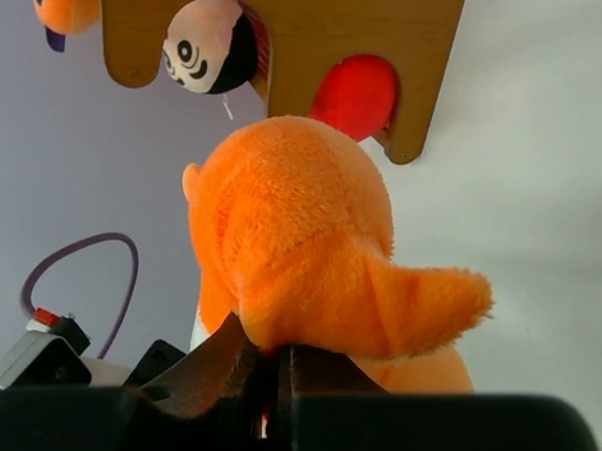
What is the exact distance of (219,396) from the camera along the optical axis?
6.9 cm

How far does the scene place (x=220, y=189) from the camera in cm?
12.1

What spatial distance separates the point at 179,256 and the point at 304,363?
0.833 meters

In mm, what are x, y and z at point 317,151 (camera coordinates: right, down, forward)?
(4, -18, 121)

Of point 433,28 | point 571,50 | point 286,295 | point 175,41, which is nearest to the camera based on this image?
point 286,295

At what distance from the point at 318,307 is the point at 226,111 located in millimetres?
830

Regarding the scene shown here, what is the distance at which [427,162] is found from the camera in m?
0.525

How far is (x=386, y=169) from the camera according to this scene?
603mm

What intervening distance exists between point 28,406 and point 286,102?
0.434m

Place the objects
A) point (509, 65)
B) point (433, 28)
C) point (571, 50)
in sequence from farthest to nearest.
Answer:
point (433, 28)
point (509, 65)
point (571, 50)

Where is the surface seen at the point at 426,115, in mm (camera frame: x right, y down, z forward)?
(124, -109, 504)

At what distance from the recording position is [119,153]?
841mm

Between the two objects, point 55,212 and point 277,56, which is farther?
point 55,212

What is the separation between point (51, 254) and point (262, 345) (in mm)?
828

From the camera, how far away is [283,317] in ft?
0.334

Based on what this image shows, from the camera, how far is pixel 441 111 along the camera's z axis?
495 millimetres

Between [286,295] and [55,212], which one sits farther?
[55,212]

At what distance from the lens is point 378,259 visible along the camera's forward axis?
4.18 inches

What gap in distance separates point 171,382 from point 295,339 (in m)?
0.028

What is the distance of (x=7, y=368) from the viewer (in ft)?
0.832

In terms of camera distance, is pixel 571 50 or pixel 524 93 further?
pixel 524 93

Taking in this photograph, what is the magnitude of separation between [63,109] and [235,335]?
2.703ft

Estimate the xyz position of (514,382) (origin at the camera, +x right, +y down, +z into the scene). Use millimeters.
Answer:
(182, 134, 429)
